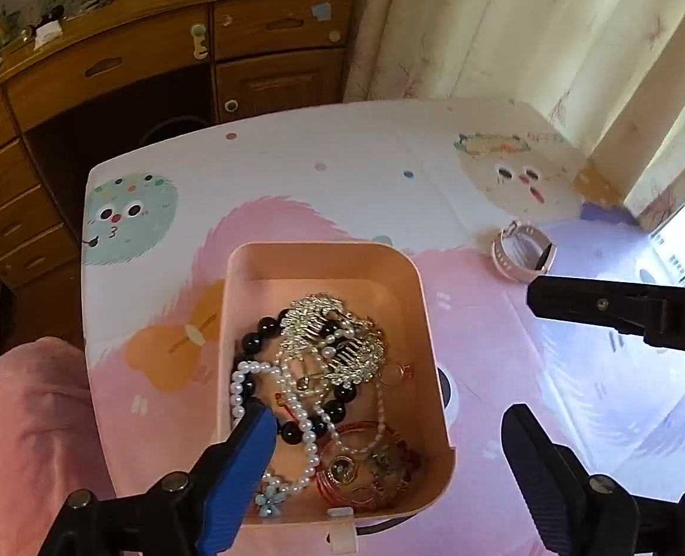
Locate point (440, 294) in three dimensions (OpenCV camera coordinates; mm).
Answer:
(80, 13, 291)

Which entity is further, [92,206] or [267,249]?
[92,206]

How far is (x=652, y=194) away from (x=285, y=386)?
0.53 m

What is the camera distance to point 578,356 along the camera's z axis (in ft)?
0.89

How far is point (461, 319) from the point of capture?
0.921ft

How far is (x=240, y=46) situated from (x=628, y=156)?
79.8 centimetres

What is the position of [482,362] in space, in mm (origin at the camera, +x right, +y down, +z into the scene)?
(108, 65, 261)

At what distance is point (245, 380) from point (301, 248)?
0.10 m

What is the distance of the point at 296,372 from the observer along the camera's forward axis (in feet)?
0.78

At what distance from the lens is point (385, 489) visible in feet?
0.67

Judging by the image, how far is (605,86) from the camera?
0.37 m

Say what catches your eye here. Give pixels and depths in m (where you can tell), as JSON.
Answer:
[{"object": "pale pink watch", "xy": [523, 255], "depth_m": 0.328}, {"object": "silver comb", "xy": [360, 365], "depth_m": 0.238}, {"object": "wooden desk", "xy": [162, 57], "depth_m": 0.625}, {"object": "table", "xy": [328, 181], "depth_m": 0.348}, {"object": "pink box", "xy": [431, 382], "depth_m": 0.210}, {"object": "white pearl strand", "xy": [292, 388]}]

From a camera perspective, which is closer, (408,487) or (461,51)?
(408,487)

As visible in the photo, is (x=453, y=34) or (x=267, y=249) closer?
(x=267, y=249)

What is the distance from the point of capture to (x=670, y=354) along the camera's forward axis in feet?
0.94

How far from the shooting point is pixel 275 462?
0.21 metres

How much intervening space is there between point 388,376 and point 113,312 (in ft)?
0.73

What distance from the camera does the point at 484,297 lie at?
0.966 feet
